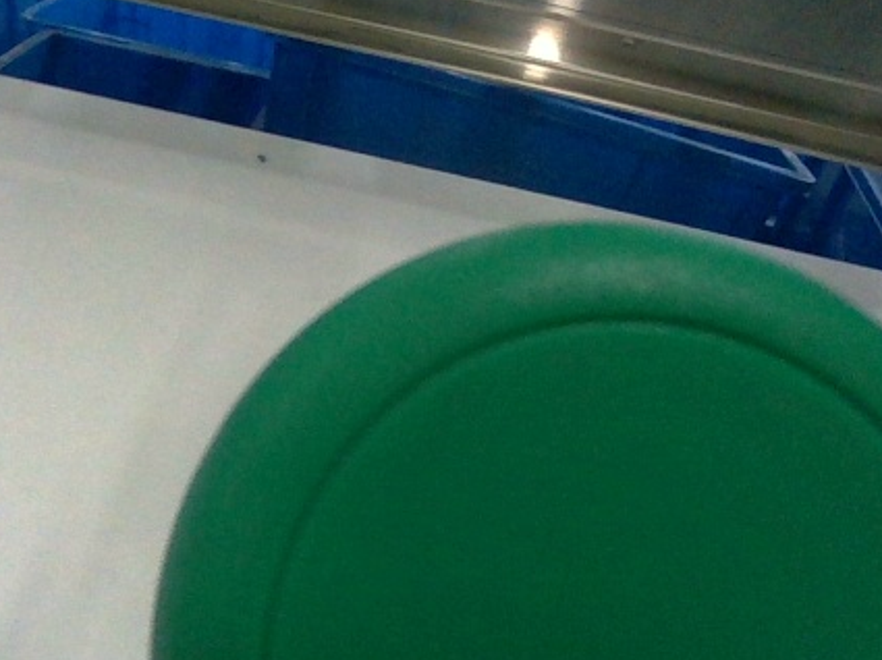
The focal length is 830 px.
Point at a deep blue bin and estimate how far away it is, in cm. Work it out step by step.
Location: (463, 125)
Opposite edges: (273, 83), (801, 201)
Apparent span = √((801 - 273)² + (201 - 83)²) = 541 px
Physical span ≈ 48.3 cm
Distance from the camera = focal length · physical span / apparent span = 830 · 48.3 / 541 = 74.1 cm
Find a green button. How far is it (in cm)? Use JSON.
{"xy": [582, 555], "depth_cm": 6.4}
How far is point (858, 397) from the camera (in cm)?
6.4
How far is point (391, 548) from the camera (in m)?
0.065
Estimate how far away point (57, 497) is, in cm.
30.2
